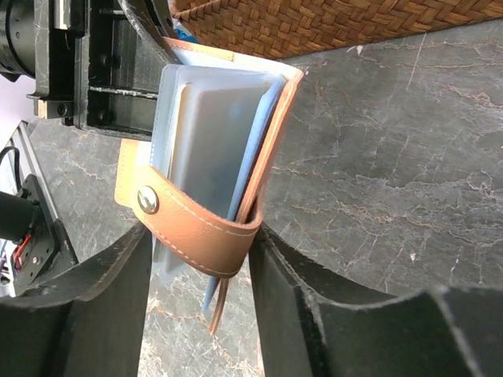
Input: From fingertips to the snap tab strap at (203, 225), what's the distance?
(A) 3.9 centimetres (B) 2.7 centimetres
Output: (A)
